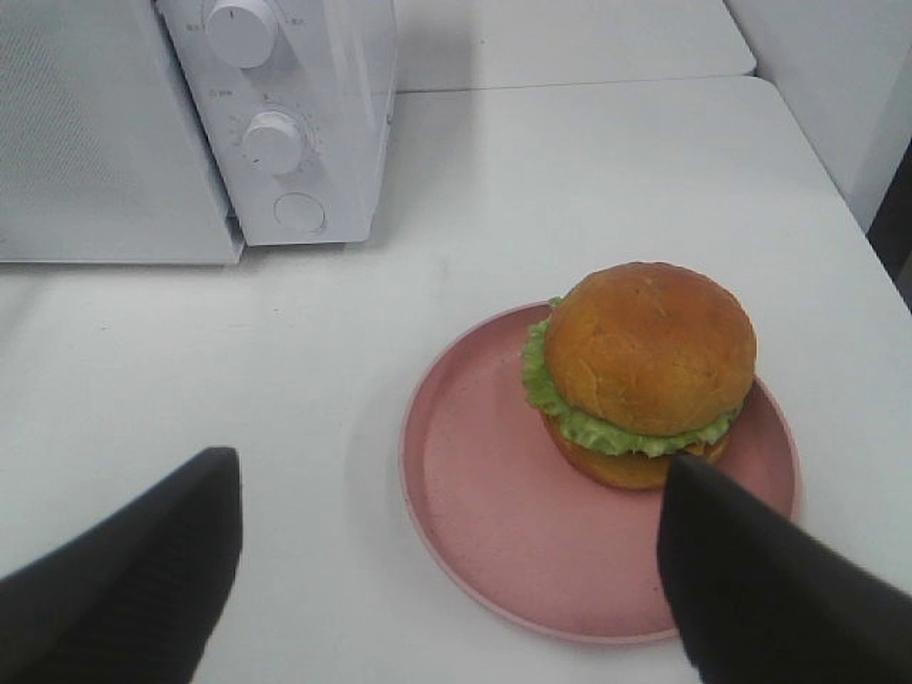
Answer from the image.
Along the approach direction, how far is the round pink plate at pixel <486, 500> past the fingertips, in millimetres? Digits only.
224
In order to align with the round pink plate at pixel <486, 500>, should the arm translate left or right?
right
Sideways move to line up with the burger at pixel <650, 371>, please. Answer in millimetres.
95 right
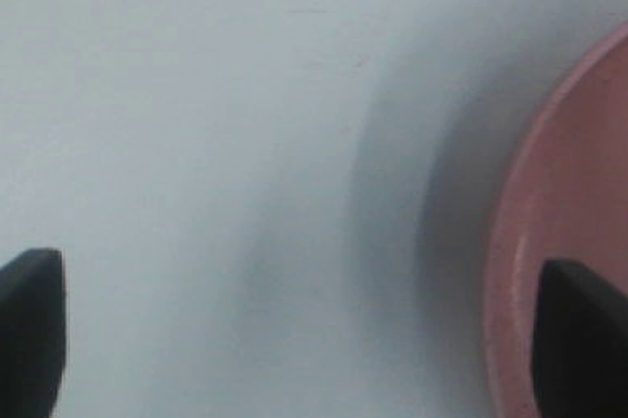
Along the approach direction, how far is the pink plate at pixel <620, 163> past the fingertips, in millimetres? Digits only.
128
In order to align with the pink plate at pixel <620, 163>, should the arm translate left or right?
right
